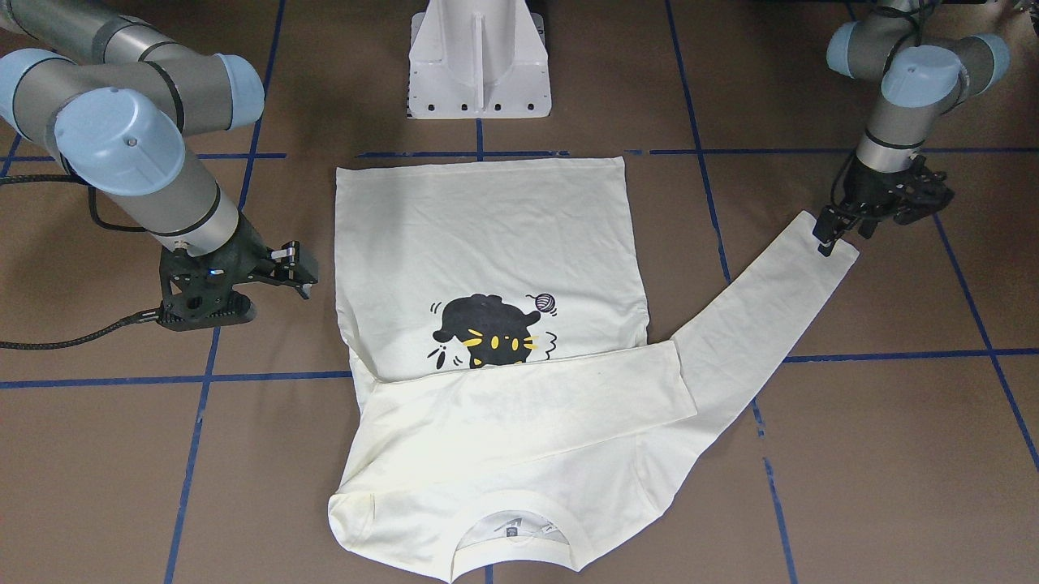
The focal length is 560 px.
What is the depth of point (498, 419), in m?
0.80
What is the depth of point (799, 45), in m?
1.15
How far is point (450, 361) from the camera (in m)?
0.84
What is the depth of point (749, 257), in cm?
93.9
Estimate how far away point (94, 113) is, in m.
0.42
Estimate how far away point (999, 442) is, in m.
0.82
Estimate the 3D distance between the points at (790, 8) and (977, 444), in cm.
91.5
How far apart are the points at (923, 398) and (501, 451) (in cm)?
64.1
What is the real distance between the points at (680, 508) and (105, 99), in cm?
76.8
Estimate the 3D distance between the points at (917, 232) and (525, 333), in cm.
70.9
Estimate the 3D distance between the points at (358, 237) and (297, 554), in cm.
47.0
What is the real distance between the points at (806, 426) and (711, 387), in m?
0.14
